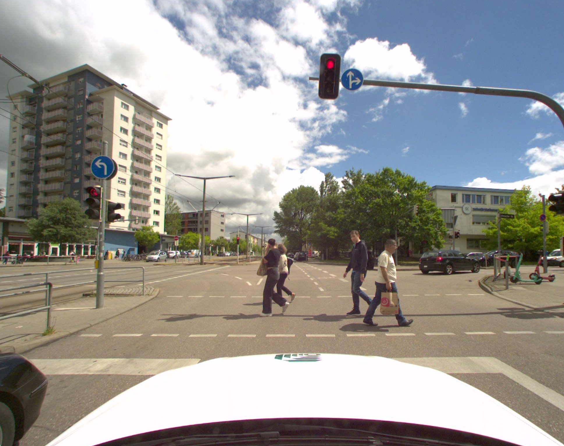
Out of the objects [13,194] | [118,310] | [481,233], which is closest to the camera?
[118,310]

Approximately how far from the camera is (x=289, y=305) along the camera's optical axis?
6.49m

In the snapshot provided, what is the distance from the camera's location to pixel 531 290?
859 cm

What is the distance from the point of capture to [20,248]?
45095 mm

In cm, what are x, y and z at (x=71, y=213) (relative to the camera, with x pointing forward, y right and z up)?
(4245, -3026, 125)

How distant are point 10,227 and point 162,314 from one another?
53397mm

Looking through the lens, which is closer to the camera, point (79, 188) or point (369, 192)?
point (369, 192)

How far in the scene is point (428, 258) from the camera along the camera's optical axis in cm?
1557

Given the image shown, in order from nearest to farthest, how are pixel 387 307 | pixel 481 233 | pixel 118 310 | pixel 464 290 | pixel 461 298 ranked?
pixel 387 307, pixel 118 310, pixel 461 298, pixel 464 290, pixel 481 233

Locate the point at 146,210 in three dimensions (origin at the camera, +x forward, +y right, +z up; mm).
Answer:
(70019, -32511, 2715)

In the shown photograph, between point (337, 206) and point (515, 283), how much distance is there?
38.7 m

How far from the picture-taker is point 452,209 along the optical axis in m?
38.1

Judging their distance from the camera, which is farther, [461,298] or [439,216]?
[439,216]

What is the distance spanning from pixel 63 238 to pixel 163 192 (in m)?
33.9

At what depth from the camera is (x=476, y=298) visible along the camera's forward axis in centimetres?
775

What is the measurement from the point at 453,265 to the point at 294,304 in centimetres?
1312

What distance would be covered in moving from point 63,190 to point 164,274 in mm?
63636

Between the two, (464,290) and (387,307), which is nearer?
(387,307)

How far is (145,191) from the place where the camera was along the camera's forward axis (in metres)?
68.8

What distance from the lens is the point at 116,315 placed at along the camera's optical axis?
651cm

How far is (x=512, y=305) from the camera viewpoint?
6.75 metres

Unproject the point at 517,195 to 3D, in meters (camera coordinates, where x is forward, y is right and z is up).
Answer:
(37.51, 32.29, 3.62)

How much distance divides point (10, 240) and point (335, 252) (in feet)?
167
